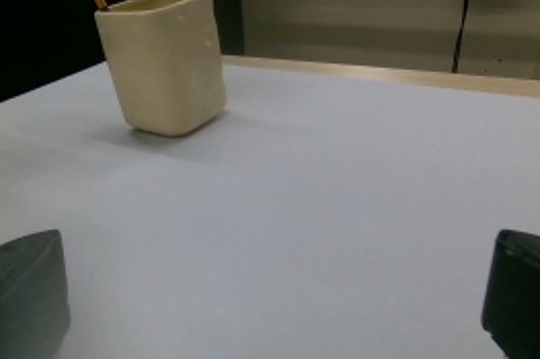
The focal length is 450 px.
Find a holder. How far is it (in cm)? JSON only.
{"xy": [163, 62], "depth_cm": 36.3}
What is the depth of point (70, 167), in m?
0.39
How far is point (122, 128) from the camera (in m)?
0.45
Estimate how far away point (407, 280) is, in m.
0.22
